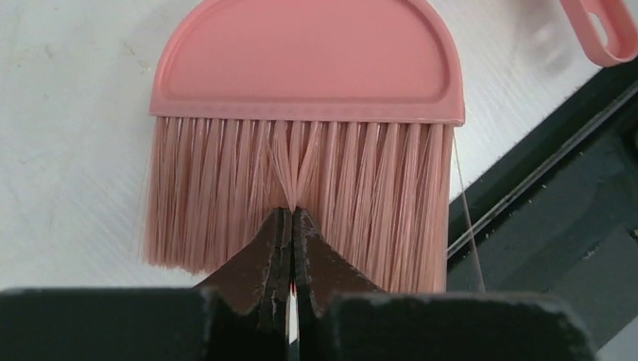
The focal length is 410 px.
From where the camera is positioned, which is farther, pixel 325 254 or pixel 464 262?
pixel 464 262

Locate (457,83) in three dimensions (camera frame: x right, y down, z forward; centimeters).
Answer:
(4.4, -3.0, 12.9)

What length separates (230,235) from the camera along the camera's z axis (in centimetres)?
15.4

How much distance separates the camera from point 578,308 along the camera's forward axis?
1.014 feet

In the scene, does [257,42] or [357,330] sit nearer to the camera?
[357,330]

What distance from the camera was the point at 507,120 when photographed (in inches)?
10.89

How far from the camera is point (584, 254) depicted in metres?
0.30

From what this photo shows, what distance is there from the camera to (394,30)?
0.14m

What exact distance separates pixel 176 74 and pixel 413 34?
3.58 inches

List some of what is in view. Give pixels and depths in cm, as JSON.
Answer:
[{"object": "hand brush", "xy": [307, 45], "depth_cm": 14.4}]

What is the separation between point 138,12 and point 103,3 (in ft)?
0.06

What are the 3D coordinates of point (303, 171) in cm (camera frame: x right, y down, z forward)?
(-0.5, -0.3, 14.3)

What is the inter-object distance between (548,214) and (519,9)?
14.1cm

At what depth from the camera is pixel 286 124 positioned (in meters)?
0.15

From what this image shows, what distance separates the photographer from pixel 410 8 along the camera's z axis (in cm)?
13.6

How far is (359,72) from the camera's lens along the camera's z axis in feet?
0.46

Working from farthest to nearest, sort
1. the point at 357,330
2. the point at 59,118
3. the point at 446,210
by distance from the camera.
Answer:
the point at 59,118, the point at 446,210, the point at 357,330
